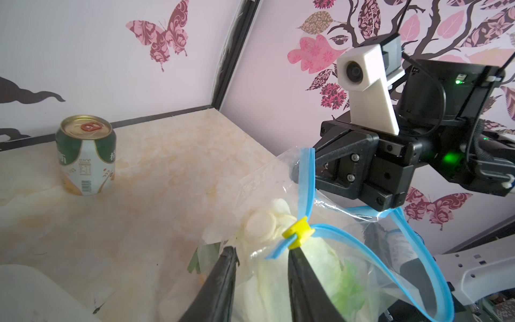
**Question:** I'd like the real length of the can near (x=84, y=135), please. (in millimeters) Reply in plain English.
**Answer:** The actual length of the can near (x=84, y=135) is close to 120 mm.

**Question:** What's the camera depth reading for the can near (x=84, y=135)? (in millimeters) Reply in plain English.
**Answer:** By my estimate, the can near (x=84, y=135) is 247 mm from the camera.

